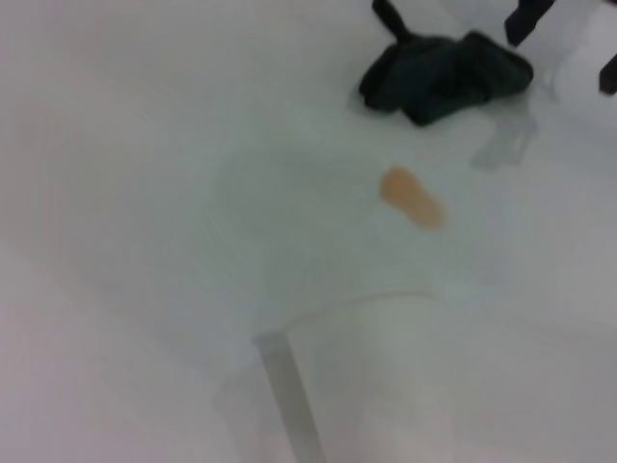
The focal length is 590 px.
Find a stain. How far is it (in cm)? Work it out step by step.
Position in the image: (412, 197)
Opposite edges: (382, 175), (444, 220)
Apparent size = √((444 − 382)² + (220 − 175)²) = 77 px
Actual size ≈ 4.8 cm
Distance = focal length × actual size ÷ apparent size = 590 × 4.8 ÷ 77 = 36.8 cm
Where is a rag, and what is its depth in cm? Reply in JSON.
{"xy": [444, 76], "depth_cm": 40.3}
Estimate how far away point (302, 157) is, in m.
0.369
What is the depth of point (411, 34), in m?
0.456
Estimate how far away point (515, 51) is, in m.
0.474
